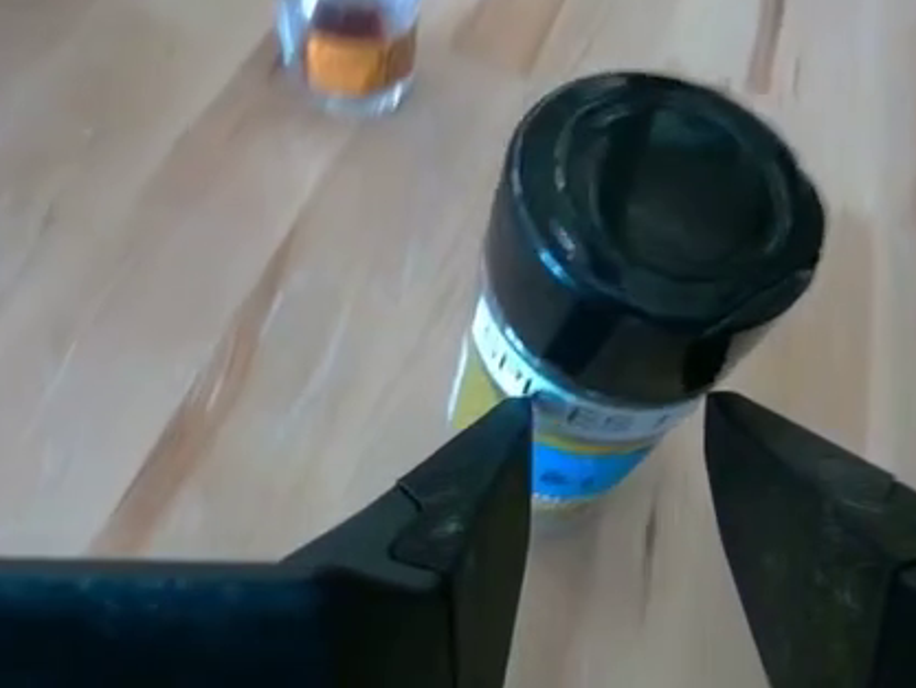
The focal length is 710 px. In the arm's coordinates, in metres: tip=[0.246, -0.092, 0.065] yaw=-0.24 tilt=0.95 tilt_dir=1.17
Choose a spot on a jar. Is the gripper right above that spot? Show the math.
Jar: at (640, 251)
Spot straight below the gripper: (611, 425)
Offset right in the image ≈ -0.005 m (measured in the arm's xy plane; from this camera angle, the point appears right of the landing spot)
Offset up in the image ≈ 0.010 m
Image right, in the arm's axes = (cos(yaw), sin(yaw)) = (cos(-0.24), sin(-0.24)) = (0.971, -0.238)
Image up, in the arm's axes = (-sin(yaw), cos(yaw)) = (0.238, 0.971)
Move = offset right × image right + offset up × image up = -0.005 × (0.971, -0.238) + 0.010 × (0.238, 0.971) = (-0.002, 0.011) m
Goal = tip + move = (0.246, -0.092) + (-0.002, 0.011) = (0.244, -0.081) m
Distance to move = √((-0.002)² + 0.011²) = 0.011 m
Lined up (within 0.02 m)? 0.011 < 0.02, so yes
